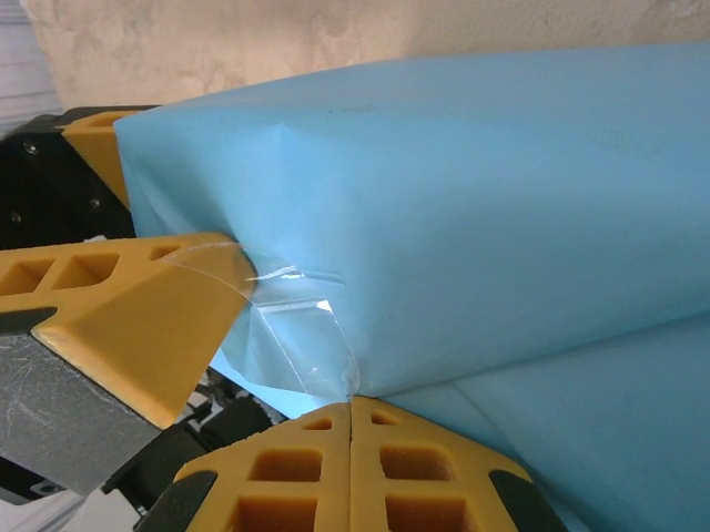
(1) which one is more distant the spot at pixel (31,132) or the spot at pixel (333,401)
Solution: The spot at pixel (31,132)
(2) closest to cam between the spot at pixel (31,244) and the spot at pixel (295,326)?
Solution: The spot at pixel (295,326)
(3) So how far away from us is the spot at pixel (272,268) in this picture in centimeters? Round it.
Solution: About 9 centimeters
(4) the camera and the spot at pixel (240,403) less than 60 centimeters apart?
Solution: Yes
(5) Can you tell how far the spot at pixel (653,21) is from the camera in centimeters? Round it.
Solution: About 15 centimeters
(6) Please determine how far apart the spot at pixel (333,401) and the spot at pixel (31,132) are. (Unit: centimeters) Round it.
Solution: About 13 centimeters
